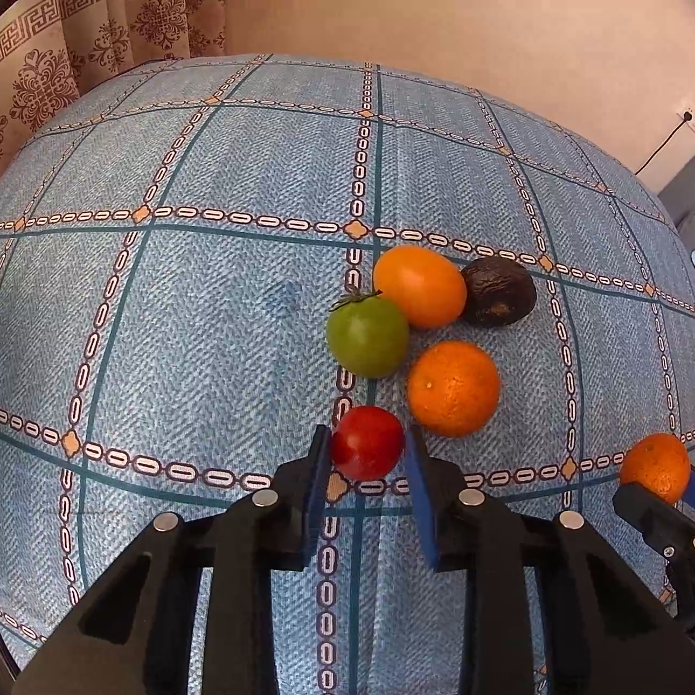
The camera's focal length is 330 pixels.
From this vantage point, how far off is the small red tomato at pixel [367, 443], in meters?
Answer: Its depth is about 0.115 meters.
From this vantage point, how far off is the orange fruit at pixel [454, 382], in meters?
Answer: Its depth is about 0.118 meters.
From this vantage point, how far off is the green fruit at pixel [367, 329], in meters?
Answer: Its depth is about 0.123 meters.
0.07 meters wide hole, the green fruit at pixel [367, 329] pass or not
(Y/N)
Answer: Y
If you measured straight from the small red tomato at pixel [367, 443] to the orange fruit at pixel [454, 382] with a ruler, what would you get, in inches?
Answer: Close to 1.5 inches.
